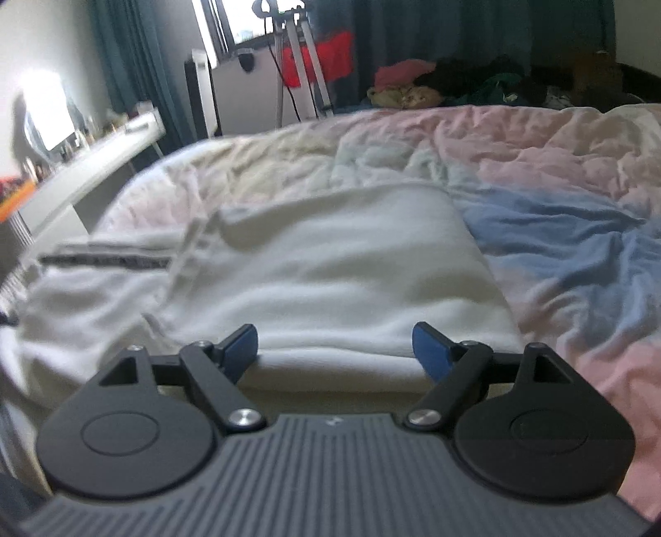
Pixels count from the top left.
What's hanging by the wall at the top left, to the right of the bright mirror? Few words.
A blue-grey curtain
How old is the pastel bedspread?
I can't tell its age from a photo.
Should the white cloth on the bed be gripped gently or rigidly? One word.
Gently
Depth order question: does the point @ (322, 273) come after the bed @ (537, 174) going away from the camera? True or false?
false
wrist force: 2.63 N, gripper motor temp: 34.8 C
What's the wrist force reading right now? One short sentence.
The wrist force reads 2.63 N.
